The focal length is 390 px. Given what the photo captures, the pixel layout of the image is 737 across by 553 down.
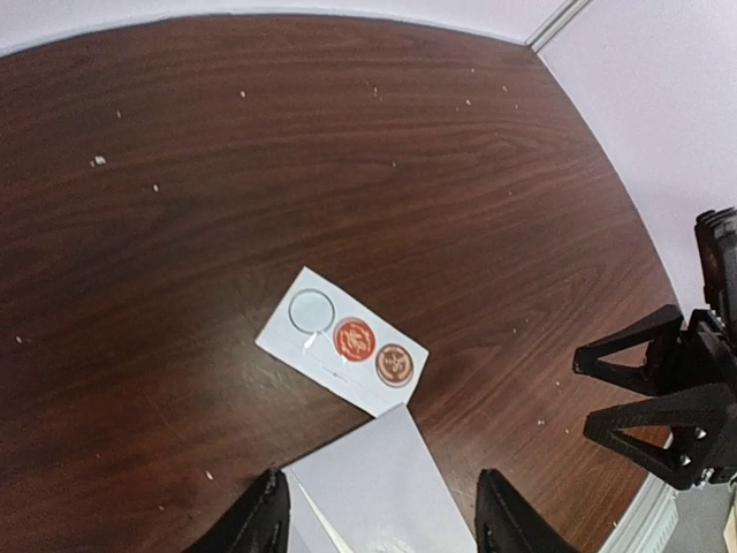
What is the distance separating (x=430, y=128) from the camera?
393 millimetres

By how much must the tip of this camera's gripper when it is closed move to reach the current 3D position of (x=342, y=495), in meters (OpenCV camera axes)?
(-0.025, 0.085, 0.139)

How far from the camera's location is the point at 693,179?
51.5cm

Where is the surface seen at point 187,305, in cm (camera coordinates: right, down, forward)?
(-12.5, 1.1, 23.2)

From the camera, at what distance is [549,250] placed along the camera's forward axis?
413 millimetres

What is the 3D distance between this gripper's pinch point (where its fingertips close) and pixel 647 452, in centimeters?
16.6

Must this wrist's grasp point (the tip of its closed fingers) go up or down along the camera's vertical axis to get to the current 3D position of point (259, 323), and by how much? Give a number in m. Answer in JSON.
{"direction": "up", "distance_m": 0.030}

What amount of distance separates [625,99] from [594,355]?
626 mm

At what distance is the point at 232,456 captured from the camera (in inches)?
8.43

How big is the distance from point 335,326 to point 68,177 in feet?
0.764

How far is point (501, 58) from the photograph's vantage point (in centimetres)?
54.7

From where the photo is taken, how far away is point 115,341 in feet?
0.668

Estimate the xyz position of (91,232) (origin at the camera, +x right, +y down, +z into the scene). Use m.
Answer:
(-0.198, -0.039, 0.215)

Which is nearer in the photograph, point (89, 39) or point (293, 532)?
point (293, 532)

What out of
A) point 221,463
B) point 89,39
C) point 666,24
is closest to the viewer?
point 221,463

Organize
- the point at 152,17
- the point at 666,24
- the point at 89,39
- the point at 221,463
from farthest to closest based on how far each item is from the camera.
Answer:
the point at 666,24, the point at 152,17, the point at 89,39, the point at 221,463

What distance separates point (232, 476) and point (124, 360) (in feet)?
0.322

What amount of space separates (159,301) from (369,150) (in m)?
0.224

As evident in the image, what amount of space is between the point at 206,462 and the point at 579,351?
0.803ft

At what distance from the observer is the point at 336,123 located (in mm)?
337

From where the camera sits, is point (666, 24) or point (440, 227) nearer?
point (440, 227)

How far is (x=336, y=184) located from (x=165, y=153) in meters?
0.143

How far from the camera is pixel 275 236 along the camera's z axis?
275 mm

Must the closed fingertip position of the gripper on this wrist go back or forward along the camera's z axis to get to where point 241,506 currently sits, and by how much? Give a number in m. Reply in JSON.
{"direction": "back", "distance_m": 0.021}

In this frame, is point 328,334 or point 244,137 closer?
point 328,334

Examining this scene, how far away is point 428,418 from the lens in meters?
0.280

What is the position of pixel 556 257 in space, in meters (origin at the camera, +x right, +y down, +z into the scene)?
(0.205, -0.036, 0.416)
